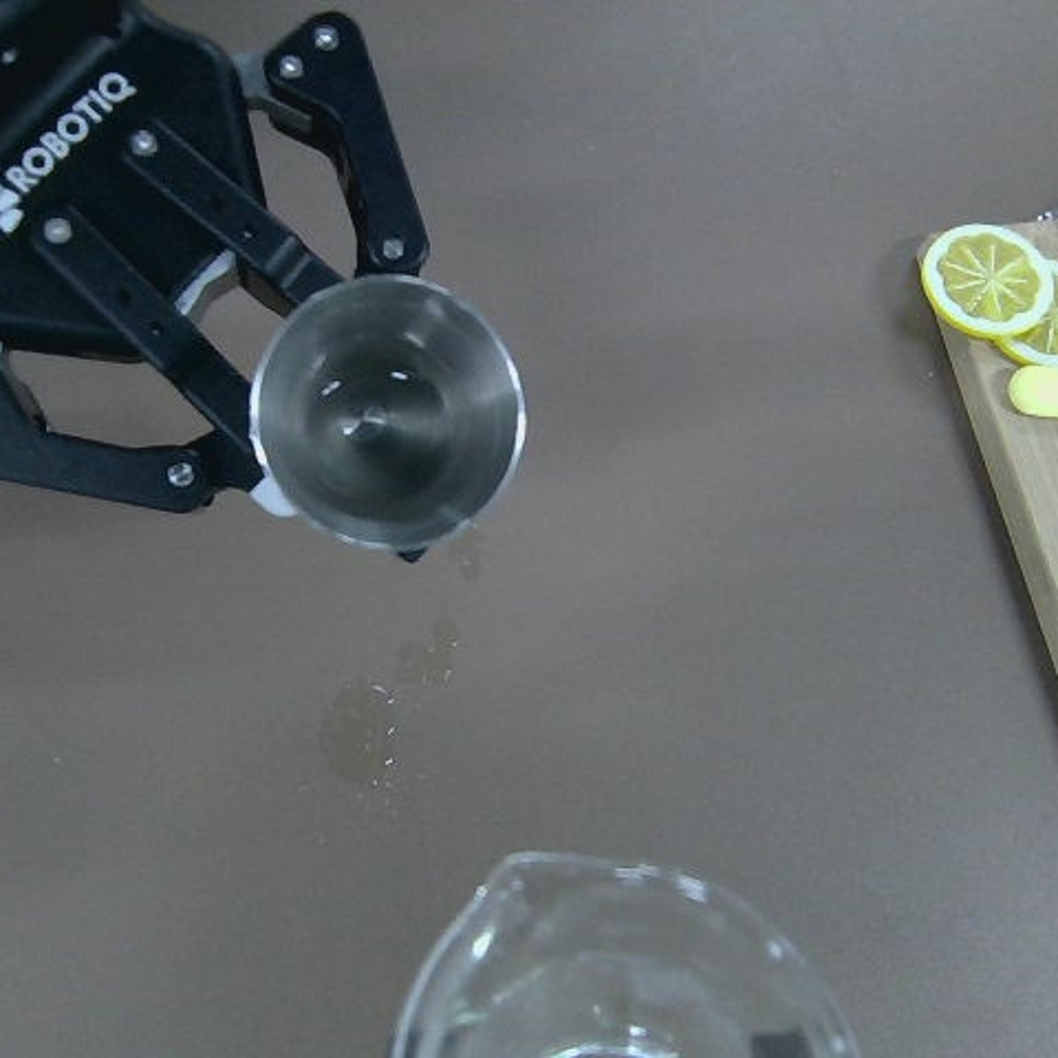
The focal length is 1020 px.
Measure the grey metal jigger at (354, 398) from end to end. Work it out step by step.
Real span: about 4.7 cm
Endpoints: (263, 361), (514, 463)
Span in pixels = sqrt((514 - 263)^2 + (463 - 361)^2) = 271 px
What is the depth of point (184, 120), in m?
0.22
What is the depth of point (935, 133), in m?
0.52
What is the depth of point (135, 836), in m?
0.38
